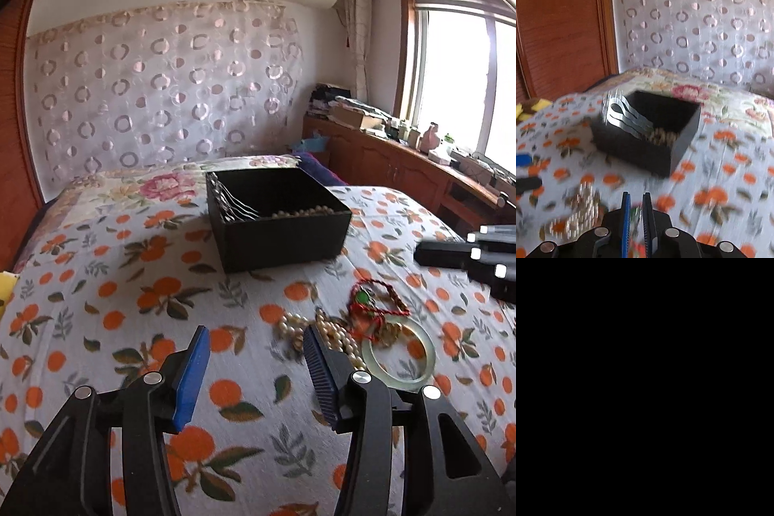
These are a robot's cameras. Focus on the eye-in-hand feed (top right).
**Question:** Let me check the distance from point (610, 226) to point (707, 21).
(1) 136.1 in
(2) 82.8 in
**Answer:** (2) 82.8 in

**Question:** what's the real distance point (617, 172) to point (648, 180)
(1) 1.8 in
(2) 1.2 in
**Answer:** (1) 1.8 in

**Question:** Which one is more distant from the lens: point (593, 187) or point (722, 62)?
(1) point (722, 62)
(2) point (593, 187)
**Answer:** (1) point (722, 62)

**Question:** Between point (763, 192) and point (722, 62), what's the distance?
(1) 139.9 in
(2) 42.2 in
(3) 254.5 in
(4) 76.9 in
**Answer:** (4) 76.9 in

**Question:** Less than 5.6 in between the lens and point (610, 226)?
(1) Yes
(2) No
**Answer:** (1) Yes

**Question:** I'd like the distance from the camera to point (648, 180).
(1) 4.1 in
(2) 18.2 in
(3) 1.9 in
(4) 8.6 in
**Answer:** (4) 8.6 in

